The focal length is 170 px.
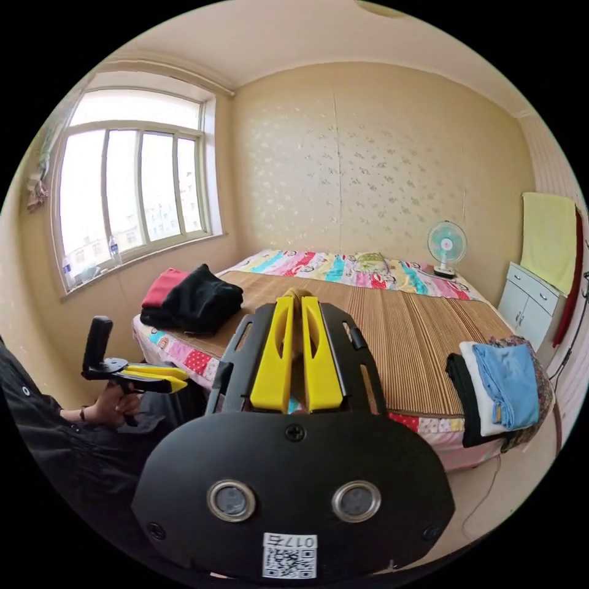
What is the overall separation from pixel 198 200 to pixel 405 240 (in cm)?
252.4

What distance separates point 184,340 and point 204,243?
4.740 ft

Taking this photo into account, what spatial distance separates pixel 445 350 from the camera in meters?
0.54

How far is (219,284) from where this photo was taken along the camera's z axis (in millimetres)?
797

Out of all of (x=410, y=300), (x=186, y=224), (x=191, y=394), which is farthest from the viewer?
(x=186, y=224)

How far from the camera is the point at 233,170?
73.95 inches

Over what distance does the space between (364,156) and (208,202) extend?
6.390 ft

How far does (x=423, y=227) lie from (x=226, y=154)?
2598 mm

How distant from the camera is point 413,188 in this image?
4.174 feet

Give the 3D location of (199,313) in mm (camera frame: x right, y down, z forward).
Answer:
(-381, 55, 628)

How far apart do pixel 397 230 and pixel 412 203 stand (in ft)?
1.14

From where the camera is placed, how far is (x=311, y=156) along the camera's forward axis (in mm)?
1503

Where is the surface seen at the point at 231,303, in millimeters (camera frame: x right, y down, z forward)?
(-309, 19, 807)

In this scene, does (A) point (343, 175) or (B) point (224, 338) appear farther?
(A) point (343, 175)

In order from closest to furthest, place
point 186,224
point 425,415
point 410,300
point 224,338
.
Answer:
point 425,415 < point 224,338 < point 410,300 < point 186,224

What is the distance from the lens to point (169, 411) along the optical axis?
0.37 meters

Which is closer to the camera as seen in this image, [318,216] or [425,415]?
[425,415]

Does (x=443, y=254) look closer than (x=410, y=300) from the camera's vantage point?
No

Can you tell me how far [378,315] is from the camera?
2.641 feet

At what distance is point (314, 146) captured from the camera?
144.1cm

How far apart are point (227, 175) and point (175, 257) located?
4.445ft

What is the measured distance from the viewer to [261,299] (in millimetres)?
1000

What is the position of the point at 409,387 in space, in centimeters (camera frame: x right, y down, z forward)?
(36.3, 27.7, 42.8)
